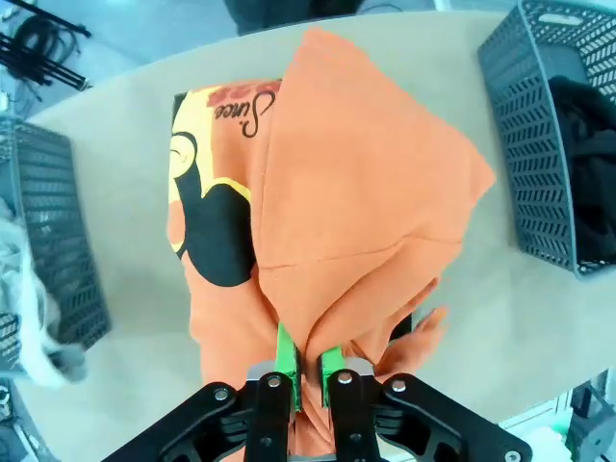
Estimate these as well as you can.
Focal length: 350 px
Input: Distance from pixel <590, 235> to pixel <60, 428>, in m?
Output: around 0.824 m
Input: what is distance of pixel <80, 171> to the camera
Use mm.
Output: around 388 mm
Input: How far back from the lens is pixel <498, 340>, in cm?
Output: around 40.8 cm
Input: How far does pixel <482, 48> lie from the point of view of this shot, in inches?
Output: around 13.8 in
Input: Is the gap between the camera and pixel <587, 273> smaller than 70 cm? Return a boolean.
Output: true
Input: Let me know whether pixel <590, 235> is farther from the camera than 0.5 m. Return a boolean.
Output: false
